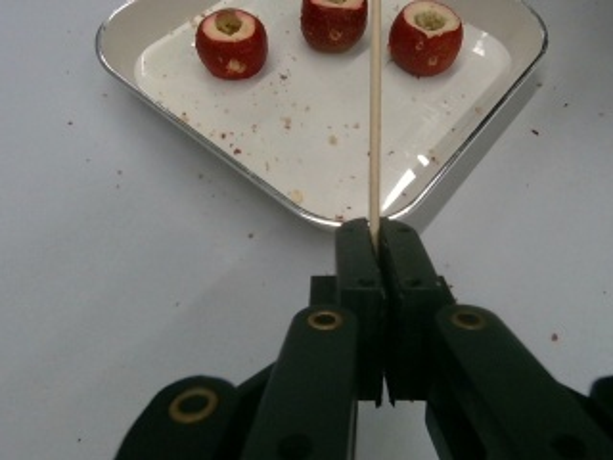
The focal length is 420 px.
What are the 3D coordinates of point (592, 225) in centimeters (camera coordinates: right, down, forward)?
(10.8, -0.2, 15.0)

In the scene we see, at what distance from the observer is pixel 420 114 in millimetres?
172

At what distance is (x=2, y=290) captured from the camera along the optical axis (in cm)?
14.1

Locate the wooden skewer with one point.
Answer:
(374, 115)

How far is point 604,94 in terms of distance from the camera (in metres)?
0.181

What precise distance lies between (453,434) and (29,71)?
21.5 centimetres

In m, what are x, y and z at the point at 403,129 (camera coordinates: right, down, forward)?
(0.040, -0.041, 0.168)

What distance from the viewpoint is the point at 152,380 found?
127 mm

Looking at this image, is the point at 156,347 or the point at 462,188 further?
the point at 462,188

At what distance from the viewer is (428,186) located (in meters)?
0.135

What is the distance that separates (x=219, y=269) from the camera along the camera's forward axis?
0.143 m

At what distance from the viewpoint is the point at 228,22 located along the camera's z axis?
0.173 metres

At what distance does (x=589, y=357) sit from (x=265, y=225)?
116mm

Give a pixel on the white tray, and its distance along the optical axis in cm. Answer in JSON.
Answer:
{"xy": [416, 142], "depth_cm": 16.5}

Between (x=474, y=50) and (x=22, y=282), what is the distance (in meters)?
0.206

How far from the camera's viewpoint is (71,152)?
16.7cm

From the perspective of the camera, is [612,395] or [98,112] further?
[98,112]

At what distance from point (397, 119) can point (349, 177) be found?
0.036 metres
